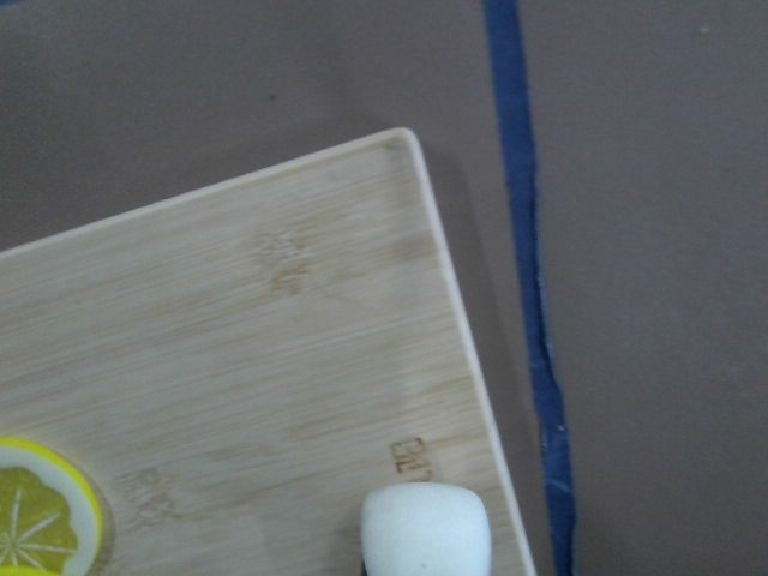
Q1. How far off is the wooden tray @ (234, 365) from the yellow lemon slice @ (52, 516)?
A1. About 75 millimetres

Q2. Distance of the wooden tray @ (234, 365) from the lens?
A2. About 161 millimetres

